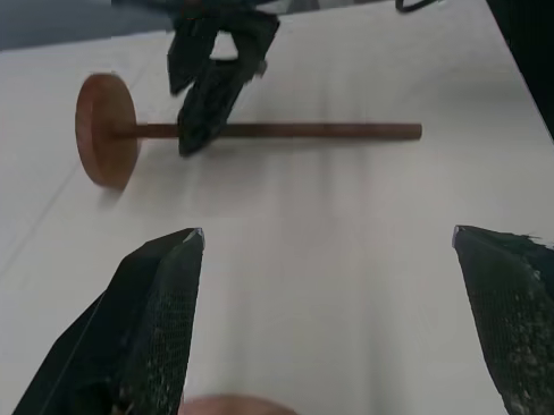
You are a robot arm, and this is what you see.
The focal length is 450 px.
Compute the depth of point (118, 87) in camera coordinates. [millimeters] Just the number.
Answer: 363
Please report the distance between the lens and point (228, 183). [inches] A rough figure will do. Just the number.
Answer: 13
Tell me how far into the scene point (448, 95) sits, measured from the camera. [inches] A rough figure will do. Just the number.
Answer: 14
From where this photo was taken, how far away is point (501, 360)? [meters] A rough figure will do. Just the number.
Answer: 0.08
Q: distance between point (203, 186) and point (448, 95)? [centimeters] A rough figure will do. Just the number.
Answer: 21
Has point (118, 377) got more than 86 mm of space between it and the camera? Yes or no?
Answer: No
